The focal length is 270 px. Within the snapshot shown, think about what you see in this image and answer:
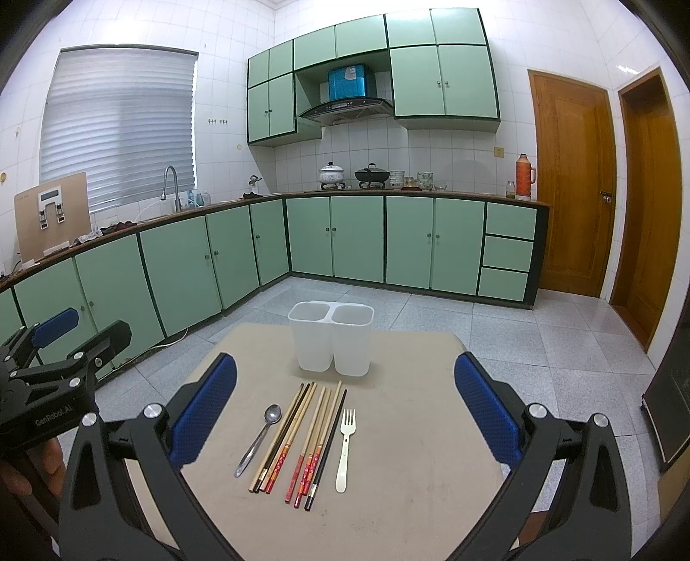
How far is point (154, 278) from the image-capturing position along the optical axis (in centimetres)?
125.9

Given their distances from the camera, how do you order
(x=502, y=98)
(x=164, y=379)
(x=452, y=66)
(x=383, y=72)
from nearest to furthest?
1. (x=164, y=379)
2. (x=452, y=66)
3. (x=502, y=98)
4. (x=383, y=72)

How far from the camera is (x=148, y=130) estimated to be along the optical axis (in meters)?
1.371

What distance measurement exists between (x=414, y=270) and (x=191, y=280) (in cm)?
157.5

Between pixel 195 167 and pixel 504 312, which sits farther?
pixel 195 167

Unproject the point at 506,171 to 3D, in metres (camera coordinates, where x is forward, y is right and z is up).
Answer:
(1.777, 1.340, 0.930)

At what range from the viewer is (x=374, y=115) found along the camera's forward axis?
2.100 m

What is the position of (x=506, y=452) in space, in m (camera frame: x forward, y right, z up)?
(0.066, 0.056, -0.060)

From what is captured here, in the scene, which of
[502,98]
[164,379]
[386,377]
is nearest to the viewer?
[386,377]

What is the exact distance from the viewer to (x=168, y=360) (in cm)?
125.7

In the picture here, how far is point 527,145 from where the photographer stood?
159.4cm

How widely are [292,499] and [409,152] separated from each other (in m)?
2.433

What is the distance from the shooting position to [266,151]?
2591mm

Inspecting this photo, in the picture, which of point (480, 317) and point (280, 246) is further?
point (280, 246)

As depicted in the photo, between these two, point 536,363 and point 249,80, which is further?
point 249,80

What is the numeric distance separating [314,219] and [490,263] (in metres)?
1.442

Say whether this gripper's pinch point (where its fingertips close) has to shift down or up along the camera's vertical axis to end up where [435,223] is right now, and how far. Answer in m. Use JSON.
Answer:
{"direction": "up", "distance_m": 0.449}

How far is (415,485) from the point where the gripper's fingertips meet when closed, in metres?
0.283

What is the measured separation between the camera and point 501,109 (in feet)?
5.162

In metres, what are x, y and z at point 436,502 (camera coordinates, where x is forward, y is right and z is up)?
(0.235, 0.114, -0.279)

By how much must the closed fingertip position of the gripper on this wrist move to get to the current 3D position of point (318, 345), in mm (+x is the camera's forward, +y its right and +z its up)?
(348, -54, -79)

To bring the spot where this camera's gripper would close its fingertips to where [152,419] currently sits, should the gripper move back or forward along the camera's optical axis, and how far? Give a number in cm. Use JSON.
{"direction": "back", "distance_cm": 6.9}

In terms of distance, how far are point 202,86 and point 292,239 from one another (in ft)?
5.833

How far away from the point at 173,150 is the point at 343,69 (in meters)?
1.604

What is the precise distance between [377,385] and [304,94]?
2.547 metres

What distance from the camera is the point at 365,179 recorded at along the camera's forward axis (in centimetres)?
207.8

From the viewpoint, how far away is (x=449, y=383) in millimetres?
446
